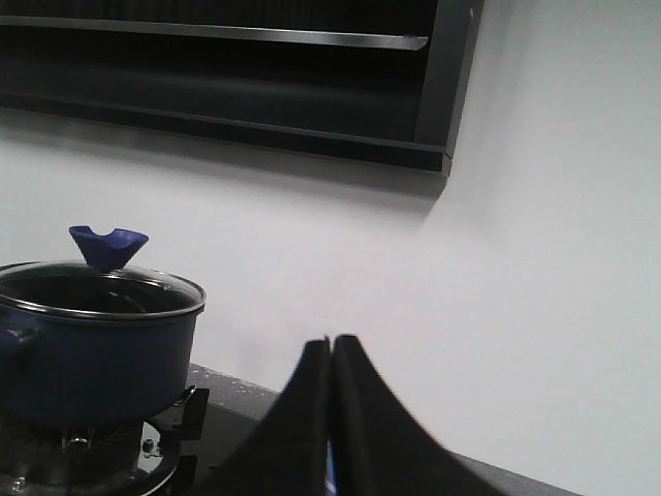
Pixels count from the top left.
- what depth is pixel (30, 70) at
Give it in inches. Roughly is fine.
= 30
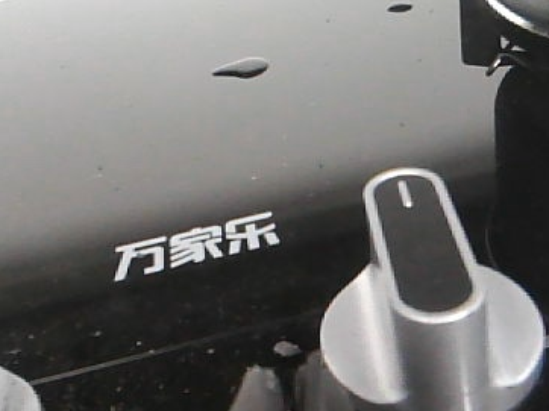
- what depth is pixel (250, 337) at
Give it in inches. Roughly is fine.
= 7
